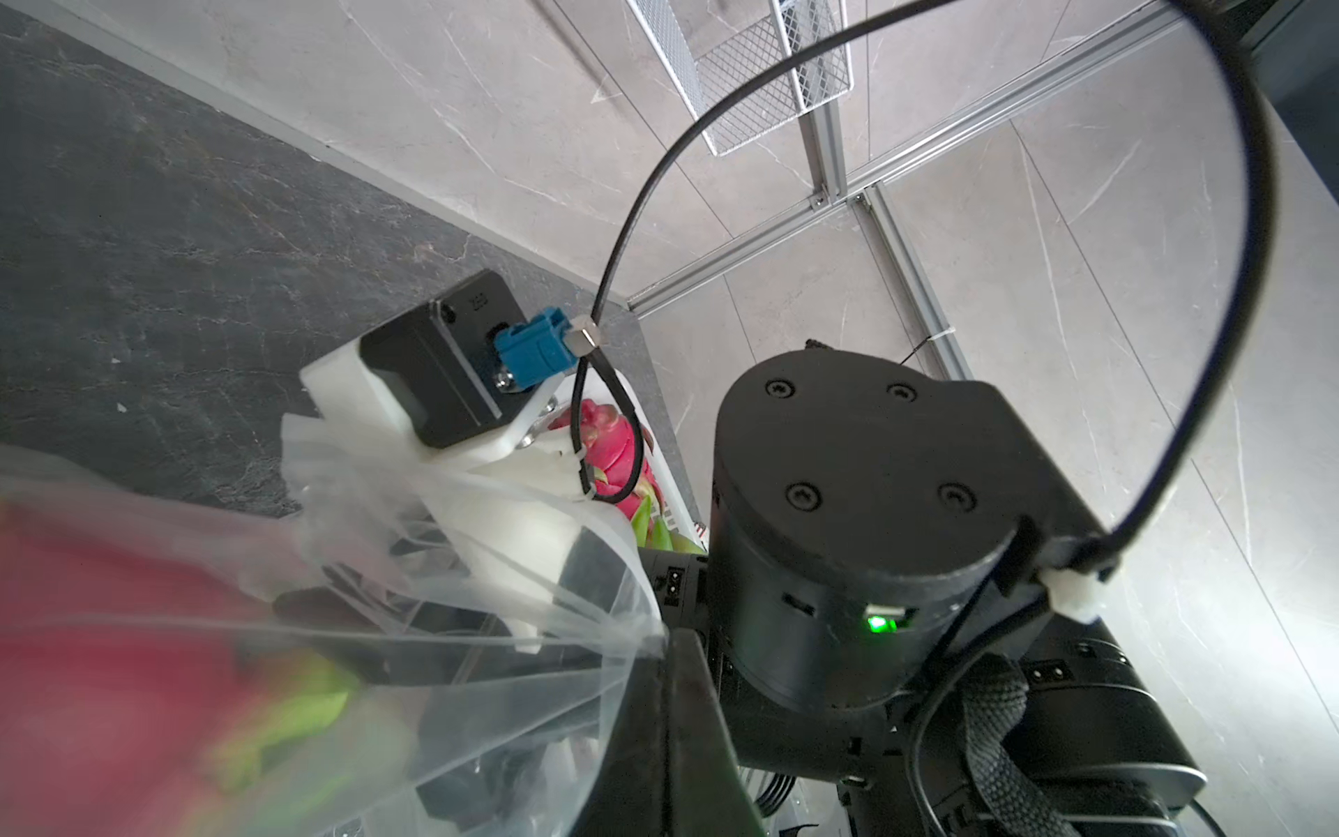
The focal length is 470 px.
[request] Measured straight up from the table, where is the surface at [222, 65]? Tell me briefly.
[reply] Measured up from the table, the surface at [222, 65] is at 0 millimeters.
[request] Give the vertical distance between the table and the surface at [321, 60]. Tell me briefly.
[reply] Measured up from the table, the surface at [321, 60] is at 53 millimeters.
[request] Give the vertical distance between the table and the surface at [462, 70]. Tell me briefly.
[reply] The surface at [462, 70] is 124 millimeters above the table.
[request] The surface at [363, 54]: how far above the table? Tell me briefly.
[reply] The surface at [363, 54] is 79 millimeters above the table.
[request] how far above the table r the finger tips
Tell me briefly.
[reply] The tool tip's height over the table is 272 millimeters.
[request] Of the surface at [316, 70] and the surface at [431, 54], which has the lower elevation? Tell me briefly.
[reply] Of the surface at [316, 70] and the surface at [431, 54], the surface at [316, 70] is lower.
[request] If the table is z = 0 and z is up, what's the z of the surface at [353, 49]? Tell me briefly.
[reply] The surface at [353, 49] is 77 millimeters above the table.
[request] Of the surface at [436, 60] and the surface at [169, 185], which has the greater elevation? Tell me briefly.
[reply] The one that's higher is the surface at [436, 60].
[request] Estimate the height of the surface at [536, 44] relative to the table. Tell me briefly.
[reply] Relative to the table, the height of the surface at [536, 44] is 188 millimeters.
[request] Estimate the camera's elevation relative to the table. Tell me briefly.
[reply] The camera is 324 millimeters above the table.
